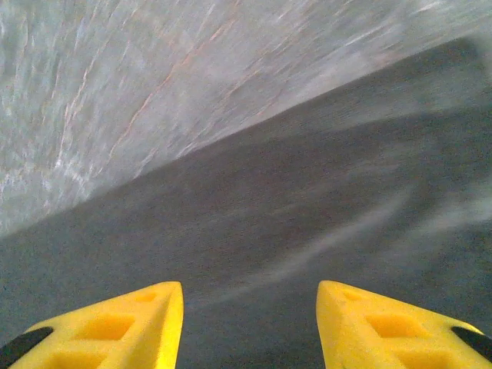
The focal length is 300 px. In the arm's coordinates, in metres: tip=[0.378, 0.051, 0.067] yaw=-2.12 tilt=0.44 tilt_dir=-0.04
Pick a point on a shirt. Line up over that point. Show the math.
Shirt: at (307, 215)
Spot straight below the gripper: (274, 248)
Gap right in the picture ≈ 0.016 m
Gap up in the picture ≈ 0.017 m
Picture right, in the arm's axes = (cos(yaw), sin(yaw)) = (cos(-2.12), sin(-2.12)) = (-0.522, -0.853)
Picture up, in the arm's axes = (-sin(yaw), cos(yaw)) = (0.853, -0.522)
Move = gap right × picture right + gap up × picture up = 0.016 × (-0.522, -0.853) + 0.017 × (0.853, -0.522) = (0.006, -0.023) m
Goal = tip + move = (0.378, 0.051) + (0.006, -0.023) = (0.384, 0.028) m
Distance to move = √(0.006² + (-0.023)²) = 0.024 m
Lined up already (within 0.02 m)? 0.024 ≥ 0.02, so no
